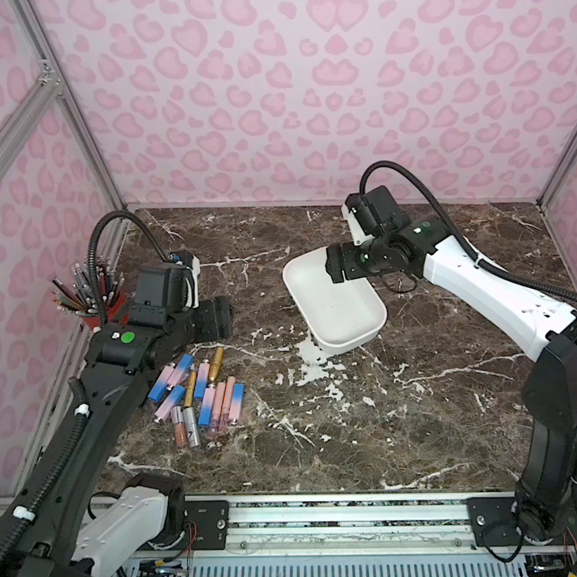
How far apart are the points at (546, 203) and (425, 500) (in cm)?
86.5
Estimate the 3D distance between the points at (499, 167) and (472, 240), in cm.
21.6
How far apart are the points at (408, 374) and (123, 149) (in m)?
0.875
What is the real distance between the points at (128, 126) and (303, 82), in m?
0.439
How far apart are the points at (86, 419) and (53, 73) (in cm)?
78.2
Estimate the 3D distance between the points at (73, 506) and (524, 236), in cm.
111.5
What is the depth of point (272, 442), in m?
0.841
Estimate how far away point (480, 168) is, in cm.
119.6
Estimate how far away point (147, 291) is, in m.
0.579
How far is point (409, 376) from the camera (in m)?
0.923
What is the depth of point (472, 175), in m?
1.217
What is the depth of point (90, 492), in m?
0.447
